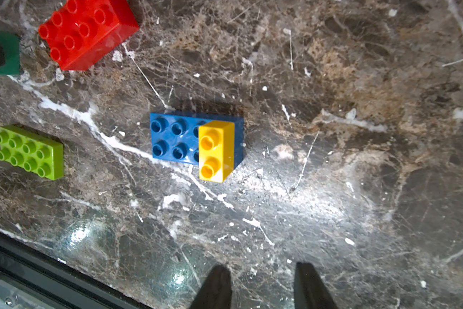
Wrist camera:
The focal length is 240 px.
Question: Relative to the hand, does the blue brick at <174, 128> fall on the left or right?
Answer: left

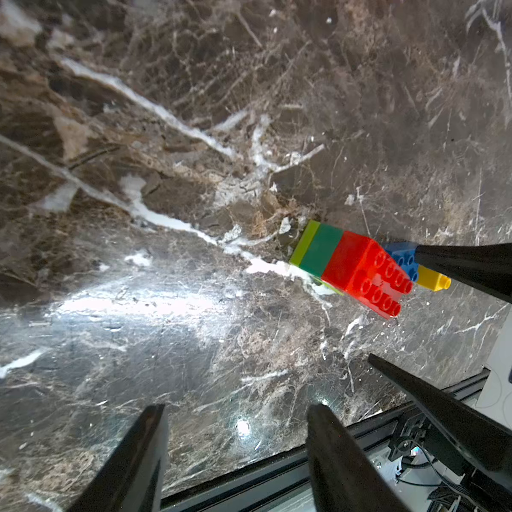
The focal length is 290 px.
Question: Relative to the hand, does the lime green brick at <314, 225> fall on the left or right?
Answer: right

